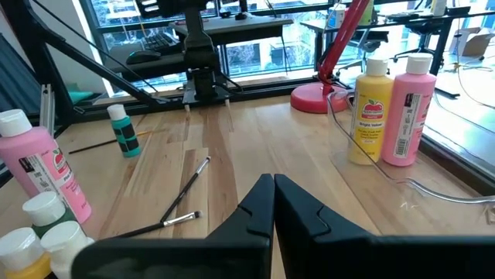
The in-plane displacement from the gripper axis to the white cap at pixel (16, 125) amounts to 26.9 cm left and 2.5 cm down.
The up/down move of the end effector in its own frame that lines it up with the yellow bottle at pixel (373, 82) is 1.0 cm up.
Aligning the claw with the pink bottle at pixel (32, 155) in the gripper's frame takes 25.9 cm left and 5.9 cm down.
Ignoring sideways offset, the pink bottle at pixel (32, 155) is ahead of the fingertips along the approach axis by 16.0 cm.
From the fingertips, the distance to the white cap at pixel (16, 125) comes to 31.6 cm.
